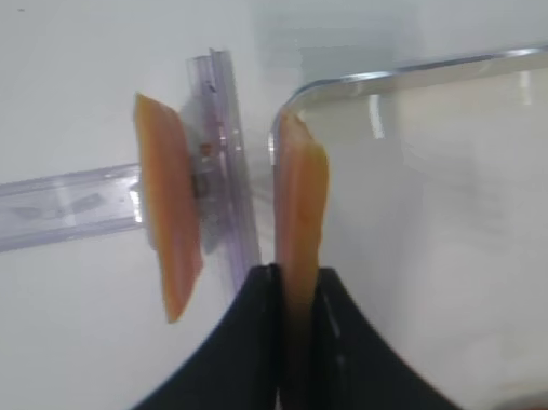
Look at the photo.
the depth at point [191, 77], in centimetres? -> 27
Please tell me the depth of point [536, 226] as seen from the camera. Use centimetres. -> 30
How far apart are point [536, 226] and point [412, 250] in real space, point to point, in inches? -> 3
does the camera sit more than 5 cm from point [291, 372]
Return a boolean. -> true
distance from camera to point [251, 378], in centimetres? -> 8
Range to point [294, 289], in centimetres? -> 10
